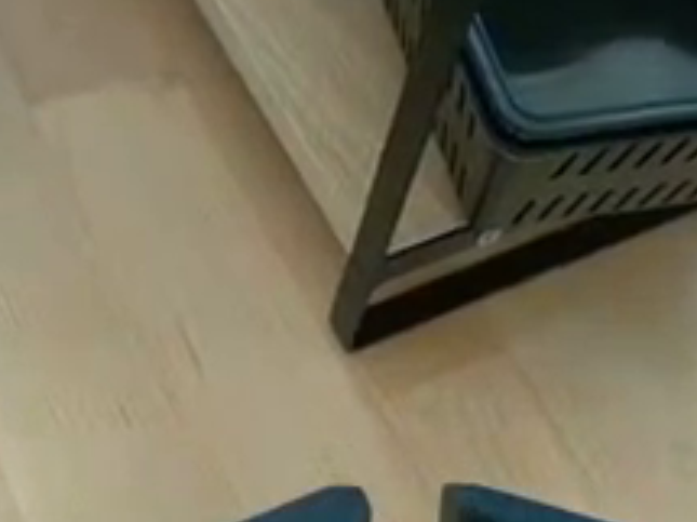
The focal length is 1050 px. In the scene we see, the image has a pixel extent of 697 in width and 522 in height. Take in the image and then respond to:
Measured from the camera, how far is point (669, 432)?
30.8cm

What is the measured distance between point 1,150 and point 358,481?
0.153 meters

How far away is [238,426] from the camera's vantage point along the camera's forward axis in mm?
290

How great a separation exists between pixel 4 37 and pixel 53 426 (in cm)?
14.7

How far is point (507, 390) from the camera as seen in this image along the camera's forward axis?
0.309 metres

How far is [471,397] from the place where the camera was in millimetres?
306

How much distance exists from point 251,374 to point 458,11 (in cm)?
13.1

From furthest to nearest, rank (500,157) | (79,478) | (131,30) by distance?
(131,30) > (79,478) > (500,157)

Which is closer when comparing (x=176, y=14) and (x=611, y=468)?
(x=611, y=468)

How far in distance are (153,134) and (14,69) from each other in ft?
0.173

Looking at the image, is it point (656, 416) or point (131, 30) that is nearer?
point (656, 416)

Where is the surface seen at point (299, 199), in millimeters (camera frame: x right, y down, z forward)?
(-16, -19, 337)

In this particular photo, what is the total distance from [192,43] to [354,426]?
0.152 m

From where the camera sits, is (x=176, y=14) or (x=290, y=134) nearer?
(x=290, y=134)

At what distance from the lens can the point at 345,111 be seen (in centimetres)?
30.0

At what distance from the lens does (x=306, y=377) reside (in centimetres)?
30.2

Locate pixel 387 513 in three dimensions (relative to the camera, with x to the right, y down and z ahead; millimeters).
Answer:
(10, 69, 281)

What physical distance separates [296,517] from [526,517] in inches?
0.77

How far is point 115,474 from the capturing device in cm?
27.6

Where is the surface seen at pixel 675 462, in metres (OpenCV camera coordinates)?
(0.095, 0.058, 0.303)

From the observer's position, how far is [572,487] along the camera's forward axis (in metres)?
0.294

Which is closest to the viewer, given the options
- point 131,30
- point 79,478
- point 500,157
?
point 500,157

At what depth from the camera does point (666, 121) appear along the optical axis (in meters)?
0.221
